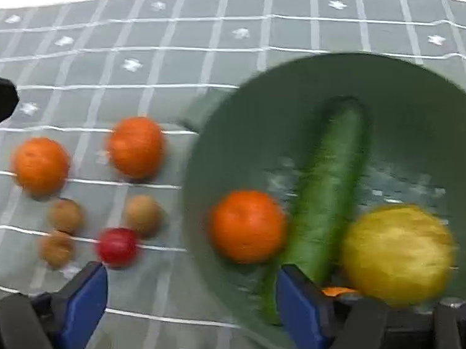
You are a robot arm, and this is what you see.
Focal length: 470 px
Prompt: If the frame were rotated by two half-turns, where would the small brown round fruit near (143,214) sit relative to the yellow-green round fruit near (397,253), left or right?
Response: left

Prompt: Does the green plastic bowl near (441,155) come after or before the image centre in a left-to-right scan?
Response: after

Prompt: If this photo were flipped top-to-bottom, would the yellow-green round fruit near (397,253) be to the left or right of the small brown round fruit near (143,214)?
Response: right

